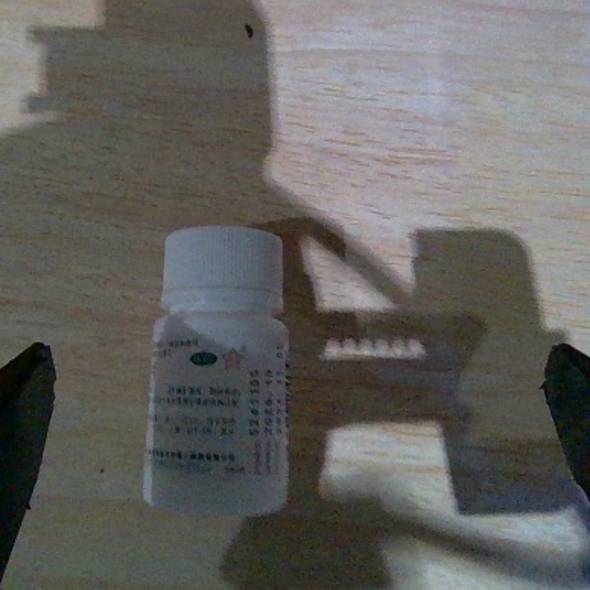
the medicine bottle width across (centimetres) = 2.8
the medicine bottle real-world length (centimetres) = 5.5
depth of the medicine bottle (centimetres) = 11.6
